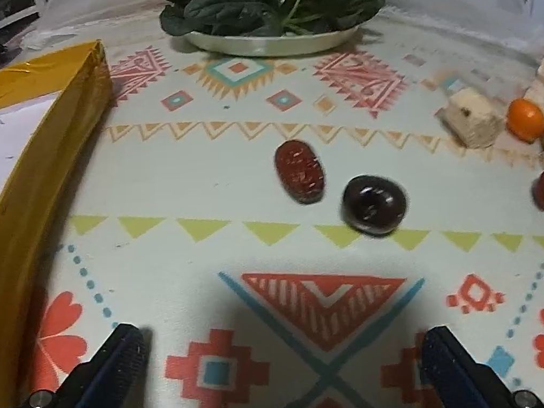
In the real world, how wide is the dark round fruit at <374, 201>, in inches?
1.1 inches, roughly.
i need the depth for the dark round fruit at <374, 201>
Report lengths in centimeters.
The depth is 13.0 centimeters.
